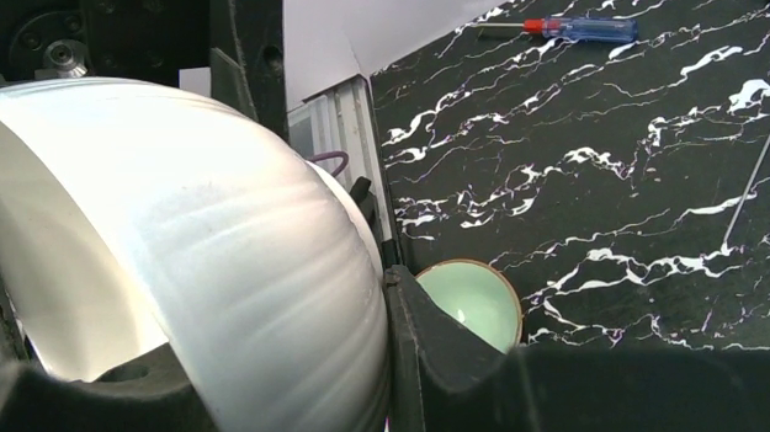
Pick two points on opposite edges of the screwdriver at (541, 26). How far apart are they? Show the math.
Actual span: about 19.4 cm
Edges: (474, 23), (637, 31)
Span in pixels = sqrt((637 - 474)^2 + (31 - 23)^2) = 163 px
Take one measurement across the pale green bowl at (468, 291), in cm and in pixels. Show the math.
Actual span: about 9.7 cm
Edges: (434, 264), (521, 328)
Span in pixels = sqrt((521 - 434)^2 + (328 - 264)^2) = 108 px
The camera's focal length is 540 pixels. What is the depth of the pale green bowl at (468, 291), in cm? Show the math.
Distance from the camera = focal length * actual span / span in pixels = 540 * 9.7 / 108 = 48.5 cm
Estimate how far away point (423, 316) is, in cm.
10.1
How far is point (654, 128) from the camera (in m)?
0.500
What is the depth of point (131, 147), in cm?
7.7
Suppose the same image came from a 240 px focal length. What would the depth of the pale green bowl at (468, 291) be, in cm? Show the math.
Distance from the camera = focal length * actual span / span in pixels = 240 * 9.7 / 108 = 21.6 cm
